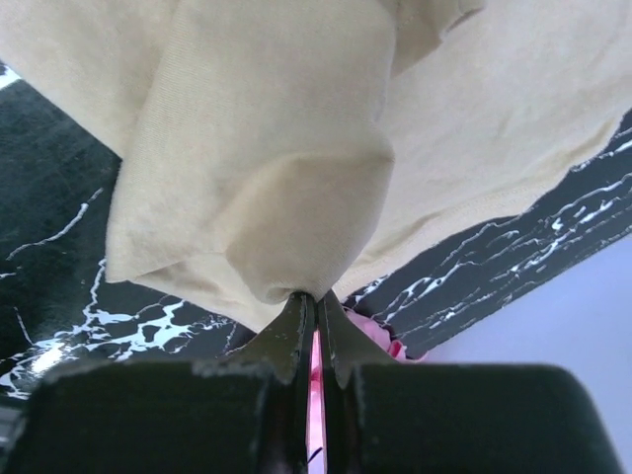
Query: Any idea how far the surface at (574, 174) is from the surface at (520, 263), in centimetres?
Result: 9 cm.
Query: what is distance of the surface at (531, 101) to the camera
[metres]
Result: 0.20 m.
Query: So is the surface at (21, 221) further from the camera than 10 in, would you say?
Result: No.
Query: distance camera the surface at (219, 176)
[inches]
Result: 6 in.
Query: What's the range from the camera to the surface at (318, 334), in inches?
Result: 4 in.
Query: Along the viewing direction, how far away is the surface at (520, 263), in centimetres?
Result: 33 cm.
